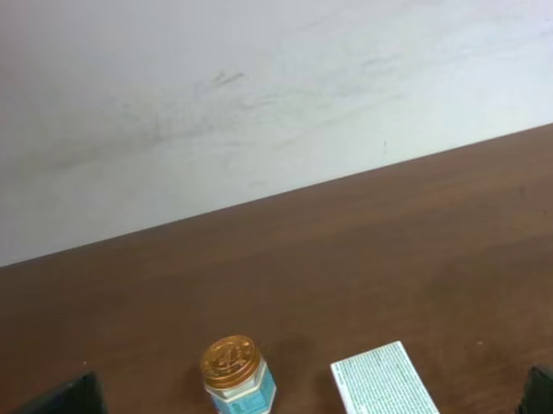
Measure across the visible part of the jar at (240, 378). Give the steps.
Physical size ≈ 4.0 cm
Edges: (210, 394), (265, 366)
Size in pixels = √((265 - 210)² + (394 - 366)²) = 62 px
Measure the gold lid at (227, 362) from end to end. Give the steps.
Physical size ≈ 3.8 cm
Edges: (203, 375), (257, 348)
Size in pixels = √((257 - 203)² + (375 - 348)²) = 60 px
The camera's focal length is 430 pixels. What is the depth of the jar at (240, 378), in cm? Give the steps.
Distance from the camera = focal length · physical size / size in pixels = 430 · 4.0 / 62 = 27.7 cm
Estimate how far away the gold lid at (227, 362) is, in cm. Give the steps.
Distance from the camera = focal length · physical size / size in pixels = 430 · 3.8 / 60 = 27.2 cm
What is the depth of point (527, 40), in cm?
55.2
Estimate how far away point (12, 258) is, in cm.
63.7
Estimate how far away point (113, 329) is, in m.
0.439
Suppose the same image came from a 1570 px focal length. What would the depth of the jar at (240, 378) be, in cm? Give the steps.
Distance from the camera = focal length · physical size / size in pixels = 1570 · 4.0 / 62 = 101.3 cm
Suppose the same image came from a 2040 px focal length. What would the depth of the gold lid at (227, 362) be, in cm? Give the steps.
Distance from the camera = focal length · physical size / size in pixels = 2040 · 3.8 / 60 = 129.2 cm
